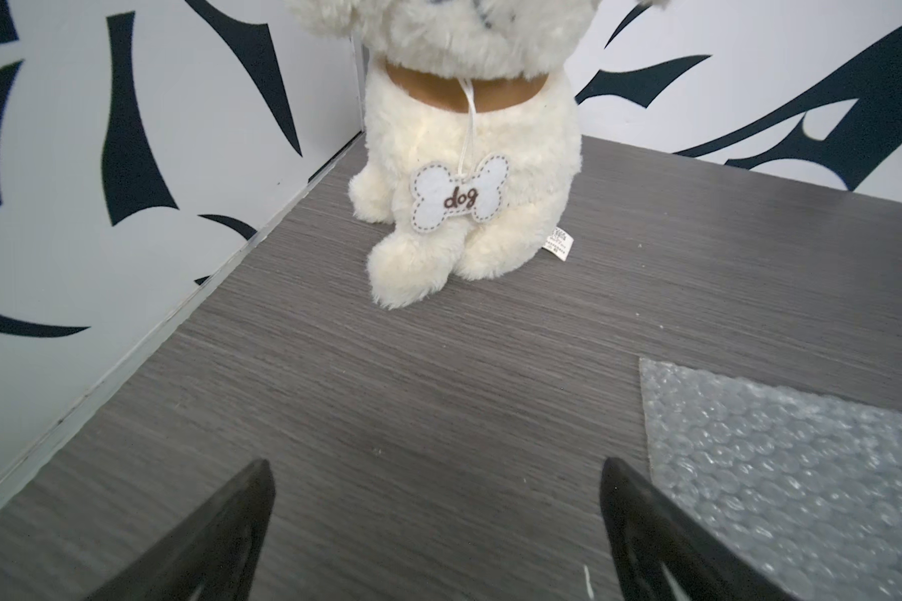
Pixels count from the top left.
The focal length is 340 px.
Moving straight along its axis, the tool tip reaches the level of the bubble wrap located at x=779, y=464 after 4.8 centimetres.
The lateral offset of the bubble wrap located at x=779, y=464 from the gripper fingertips is 17.2 centimetres right.
